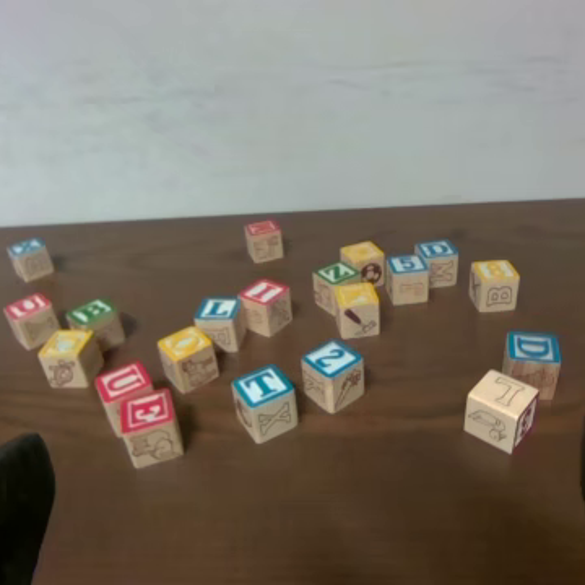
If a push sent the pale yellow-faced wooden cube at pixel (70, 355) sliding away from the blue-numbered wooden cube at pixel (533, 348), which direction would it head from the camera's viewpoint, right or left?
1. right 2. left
2. left
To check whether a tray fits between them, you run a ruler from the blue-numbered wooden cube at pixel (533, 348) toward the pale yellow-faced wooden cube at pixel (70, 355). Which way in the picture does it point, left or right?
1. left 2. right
1. left
